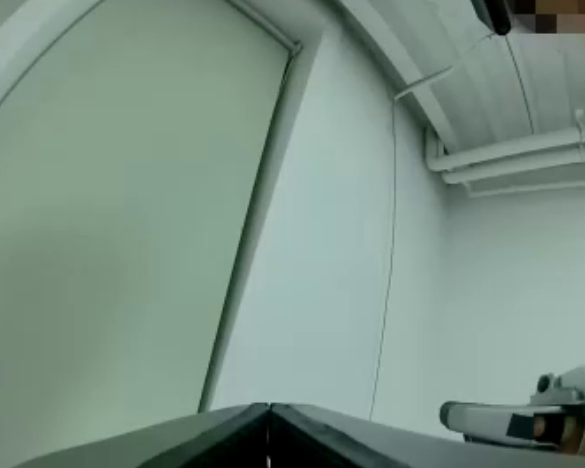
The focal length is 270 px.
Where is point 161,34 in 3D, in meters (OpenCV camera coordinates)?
(-0.465, -0.770, 0.836)

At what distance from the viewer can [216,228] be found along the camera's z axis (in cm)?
87.7

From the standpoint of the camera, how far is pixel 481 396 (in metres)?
1.283

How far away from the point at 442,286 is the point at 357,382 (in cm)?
113.8

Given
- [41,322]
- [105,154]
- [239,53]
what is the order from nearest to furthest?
[41,322], [105,154], [239,53]

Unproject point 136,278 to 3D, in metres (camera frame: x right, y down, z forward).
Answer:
(-0.433, 0.115, 0.665)

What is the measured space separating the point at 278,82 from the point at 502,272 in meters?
1.778

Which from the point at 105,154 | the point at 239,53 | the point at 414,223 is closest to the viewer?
the point at 105,154

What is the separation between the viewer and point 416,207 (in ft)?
5.116

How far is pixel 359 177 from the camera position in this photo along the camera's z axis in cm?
116.1

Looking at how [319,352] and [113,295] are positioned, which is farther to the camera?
[319,352]

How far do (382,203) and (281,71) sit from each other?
2.633ft

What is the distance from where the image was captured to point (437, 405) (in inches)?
55.95

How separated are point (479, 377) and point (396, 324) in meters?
0.779

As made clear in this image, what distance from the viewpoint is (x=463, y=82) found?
149.6 cm

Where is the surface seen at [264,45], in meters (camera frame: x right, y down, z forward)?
(-0.119, -0.923, 1.184)

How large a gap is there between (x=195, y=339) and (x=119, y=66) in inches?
36.60

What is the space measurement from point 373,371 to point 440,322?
89.3 centimetres

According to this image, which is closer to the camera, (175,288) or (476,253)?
(175,288)

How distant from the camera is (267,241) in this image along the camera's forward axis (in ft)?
2.556

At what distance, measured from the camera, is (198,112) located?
91.2 centimetres

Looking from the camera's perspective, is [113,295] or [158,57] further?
[158,57]

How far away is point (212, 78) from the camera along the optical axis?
3.183 ft
